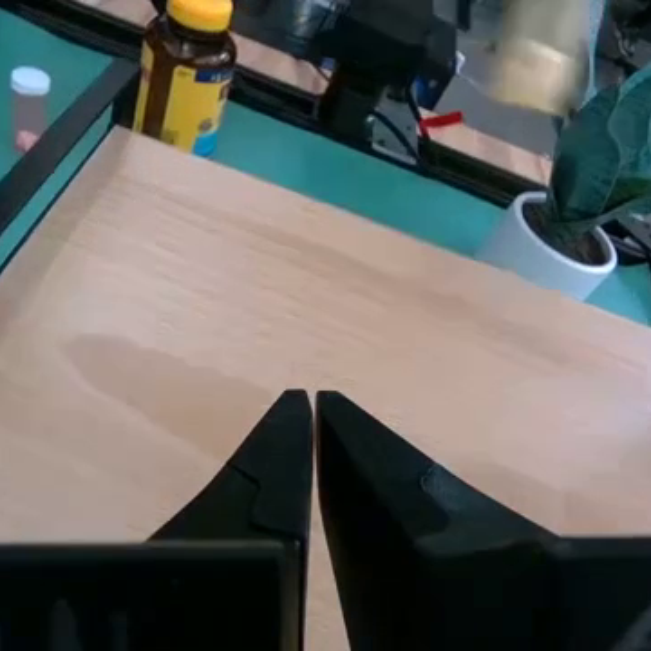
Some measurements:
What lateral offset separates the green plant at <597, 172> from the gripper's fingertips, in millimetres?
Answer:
Right: 229 mm
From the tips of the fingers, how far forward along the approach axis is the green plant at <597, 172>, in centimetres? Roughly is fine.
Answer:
~34 cm
